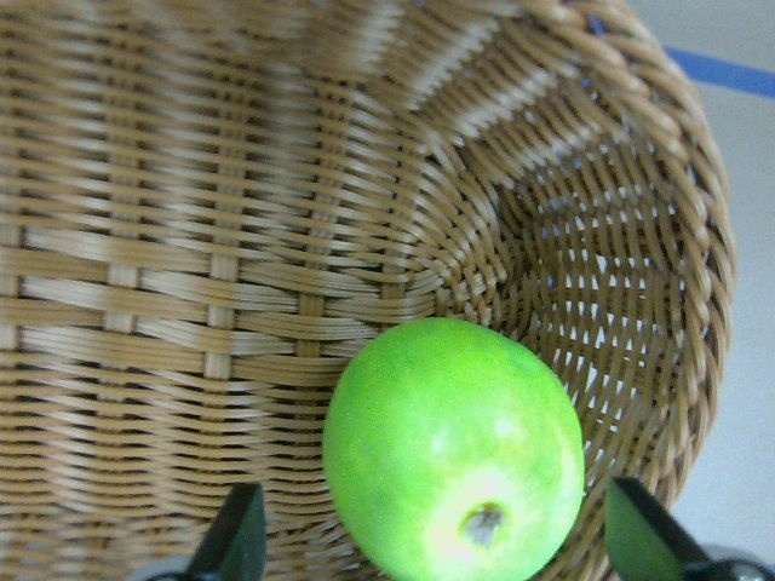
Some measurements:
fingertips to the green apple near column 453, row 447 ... 17 mm
